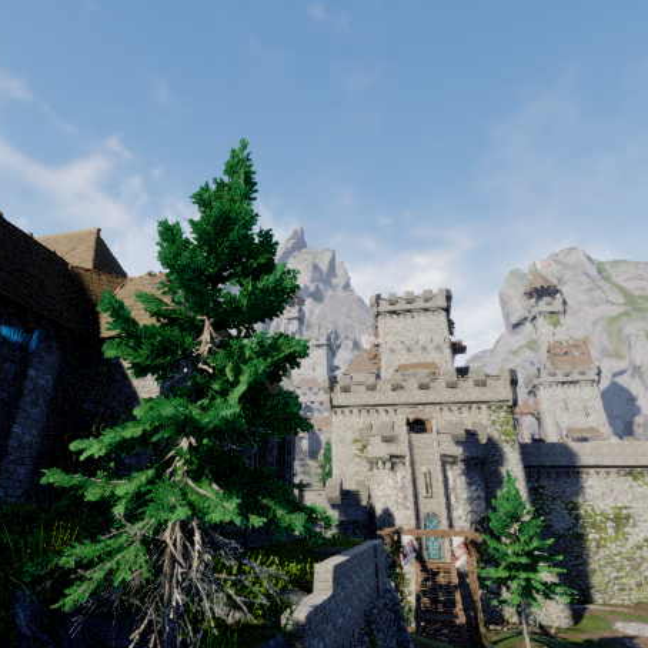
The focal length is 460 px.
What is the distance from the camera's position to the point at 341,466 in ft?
176

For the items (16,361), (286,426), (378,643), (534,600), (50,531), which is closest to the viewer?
(286,426)

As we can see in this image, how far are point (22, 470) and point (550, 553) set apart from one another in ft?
187

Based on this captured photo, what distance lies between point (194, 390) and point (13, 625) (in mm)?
4451

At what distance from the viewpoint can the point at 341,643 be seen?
13.3 m

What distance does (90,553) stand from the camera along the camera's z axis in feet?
19.5

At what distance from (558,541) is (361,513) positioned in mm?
24064

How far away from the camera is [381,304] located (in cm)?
7069

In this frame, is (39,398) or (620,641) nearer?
(39,398)

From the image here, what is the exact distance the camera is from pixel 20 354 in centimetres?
1183

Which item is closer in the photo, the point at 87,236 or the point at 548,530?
the point at 87,236

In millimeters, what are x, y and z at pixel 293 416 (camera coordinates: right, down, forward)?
(-602, 1675, 8627)

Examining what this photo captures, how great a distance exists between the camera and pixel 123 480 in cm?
774

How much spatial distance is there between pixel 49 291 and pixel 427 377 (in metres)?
46.3

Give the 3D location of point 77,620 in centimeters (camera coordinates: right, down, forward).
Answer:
(-323, 383, 604)

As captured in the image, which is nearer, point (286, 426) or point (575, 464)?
point (286, 426)

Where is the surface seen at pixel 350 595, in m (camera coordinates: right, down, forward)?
(0.73, 8.36, 15.11)

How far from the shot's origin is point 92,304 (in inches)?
596

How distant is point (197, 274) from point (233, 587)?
799 cm

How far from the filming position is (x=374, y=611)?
63.3 feet

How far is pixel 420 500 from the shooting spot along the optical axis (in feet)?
157

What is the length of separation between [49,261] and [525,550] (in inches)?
1371

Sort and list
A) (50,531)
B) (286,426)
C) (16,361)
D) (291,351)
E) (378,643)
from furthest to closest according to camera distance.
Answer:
(378,643) → (16,361) → (50,531) → (286,426) → (291,351)
